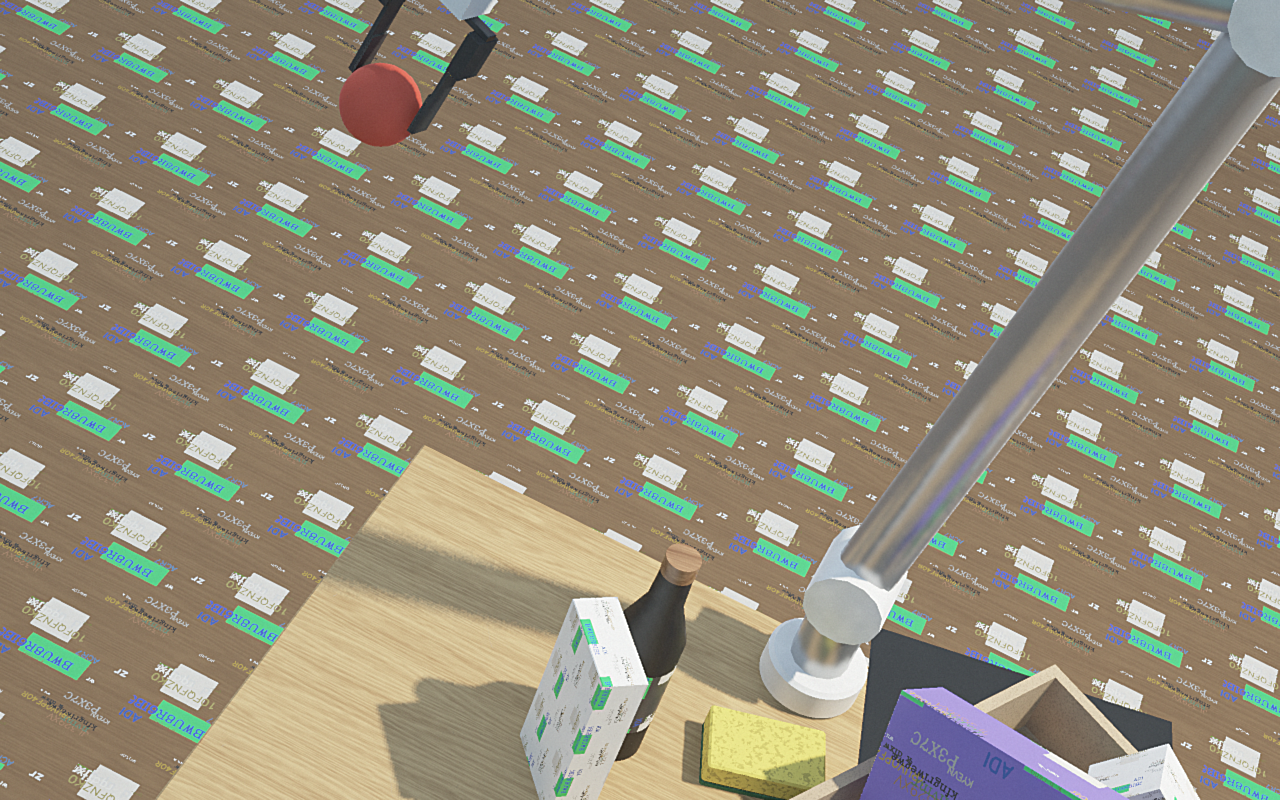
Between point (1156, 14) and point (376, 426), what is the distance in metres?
2.055

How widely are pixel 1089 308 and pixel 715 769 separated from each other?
1.711ft

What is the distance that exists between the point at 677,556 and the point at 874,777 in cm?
25.8

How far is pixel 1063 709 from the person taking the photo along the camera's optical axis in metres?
1.979

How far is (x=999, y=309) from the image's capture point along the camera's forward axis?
4.052 m

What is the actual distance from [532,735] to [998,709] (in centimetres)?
42.5

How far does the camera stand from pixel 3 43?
3797 millimetres

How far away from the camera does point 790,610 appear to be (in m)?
3.334

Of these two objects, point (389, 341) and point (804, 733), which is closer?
point (804, 733)

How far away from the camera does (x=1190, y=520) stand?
12.338ft

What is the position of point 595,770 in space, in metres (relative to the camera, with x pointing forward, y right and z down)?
(1.761, -0.036, 0.301)

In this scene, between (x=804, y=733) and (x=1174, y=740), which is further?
(x=1174, y=740)

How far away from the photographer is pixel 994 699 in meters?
1.934

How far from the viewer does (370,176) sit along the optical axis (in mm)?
3815

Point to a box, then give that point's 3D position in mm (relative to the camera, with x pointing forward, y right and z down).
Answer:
(583, 702), at (1716, -45, 239)

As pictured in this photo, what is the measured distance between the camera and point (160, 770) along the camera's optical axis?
2.809 meters

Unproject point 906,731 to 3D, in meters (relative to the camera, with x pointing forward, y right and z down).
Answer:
(1.778, 0.218, 0.272)

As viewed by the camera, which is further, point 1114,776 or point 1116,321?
point 1116,321
